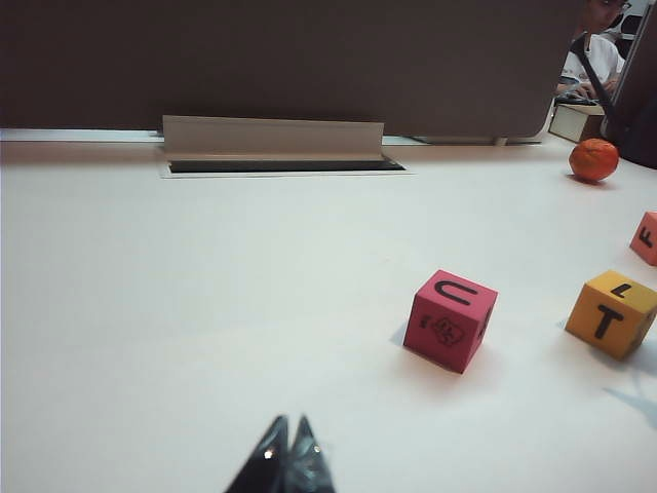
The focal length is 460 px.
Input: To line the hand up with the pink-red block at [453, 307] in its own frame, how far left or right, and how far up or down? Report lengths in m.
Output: Move 0.09 metres to the right and 0.12 metres down.
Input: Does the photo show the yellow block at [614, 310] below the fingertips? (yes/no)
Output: No.
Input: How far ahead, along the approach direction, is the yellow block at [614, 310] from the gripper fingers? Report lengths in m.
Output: 0.25 metres in the pointing direction.
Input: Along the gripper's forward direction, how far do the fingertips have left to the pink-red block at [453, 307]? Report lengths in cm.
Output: 21 centimetres ahead.
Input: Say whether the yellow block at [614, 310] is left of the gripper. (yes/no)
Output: No
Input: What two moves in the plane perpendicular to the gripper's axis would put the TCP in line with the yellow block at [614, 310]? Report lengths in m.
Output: To line the gripper up with the yellow block at [614, 310] in its own frame, it should move 0.23 metres to the right and 0.15 metres down.
